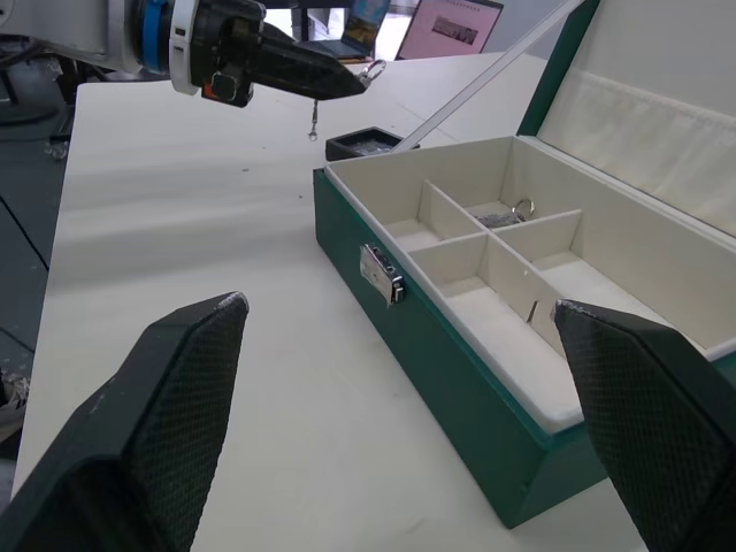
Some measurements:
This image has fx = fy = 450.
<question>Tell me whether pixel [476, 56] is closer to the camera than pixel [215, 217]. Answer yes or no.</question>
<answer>no</answer>
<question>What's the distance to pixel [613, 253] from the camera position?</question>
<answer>29.1 cm</answer>
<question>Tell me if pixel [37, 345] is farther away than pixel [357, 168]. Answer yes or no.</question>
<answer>no</answer>
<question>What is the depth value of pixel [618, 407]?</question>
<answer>7.9 cm</answer>
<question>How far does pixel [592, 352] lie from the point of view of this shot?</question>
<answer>8.9 cm</answer>
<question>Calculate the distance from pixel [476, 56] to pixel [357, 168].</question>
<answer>68.6 cm</answer>
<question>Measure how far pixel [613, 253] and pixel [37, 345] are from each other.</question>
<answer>34.6 cm</answer>
